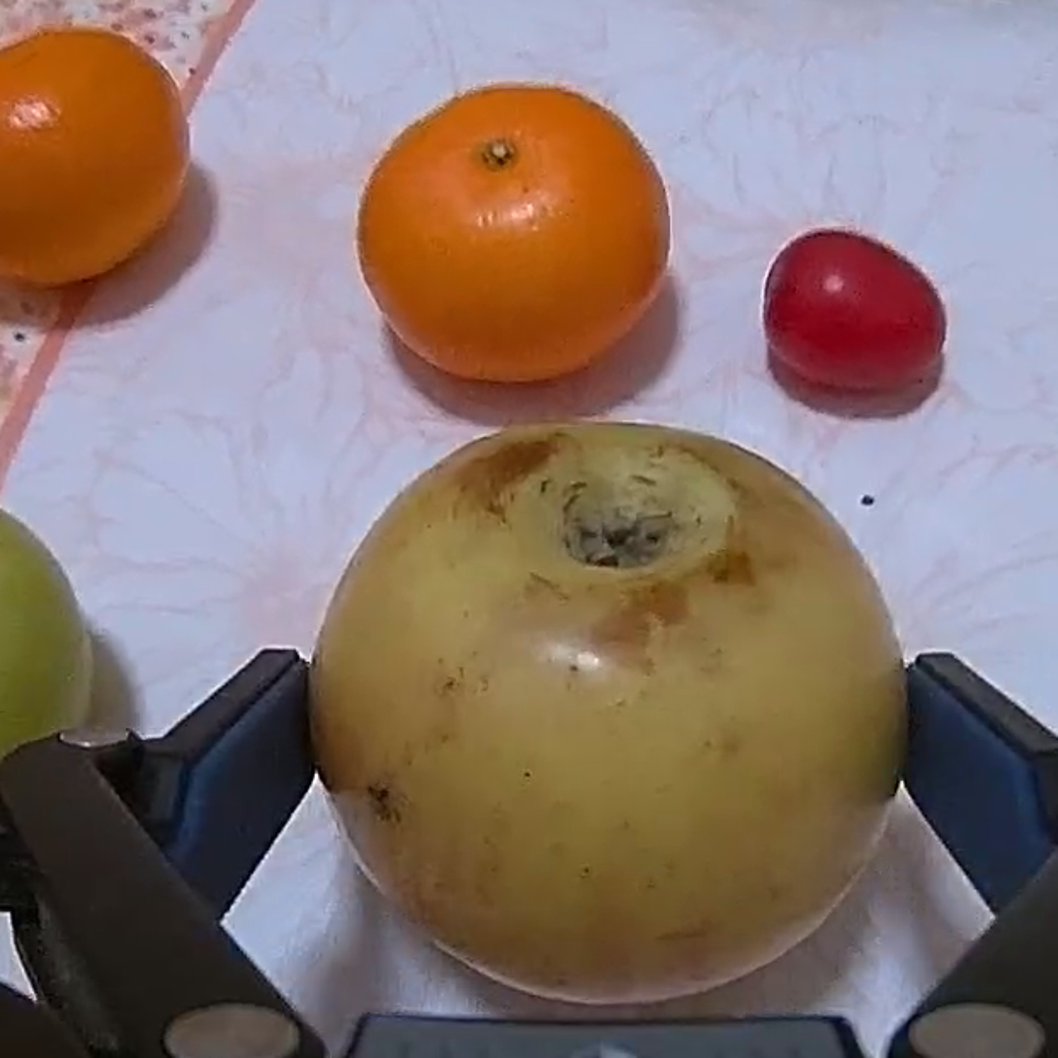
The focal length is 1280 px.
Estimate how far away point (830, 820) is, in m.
0.115
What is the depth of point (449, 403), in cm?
24.0
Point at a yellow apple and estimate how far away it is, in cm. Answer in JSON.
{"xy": [604, 679], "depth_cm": 11.1}
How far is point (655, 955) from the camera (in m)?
0.111
